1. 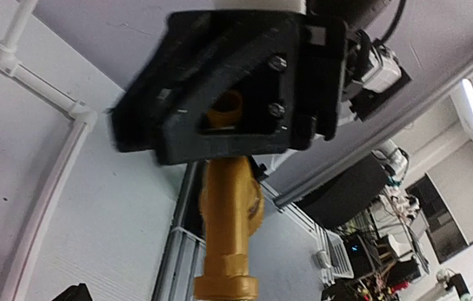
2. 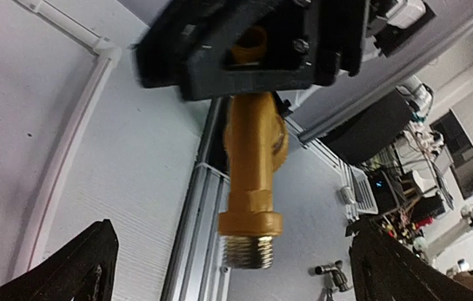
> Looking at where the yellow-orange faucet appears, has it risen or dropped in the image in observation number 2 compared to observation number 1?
risen
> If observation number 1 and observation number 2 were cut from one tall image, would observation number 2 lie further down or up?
down
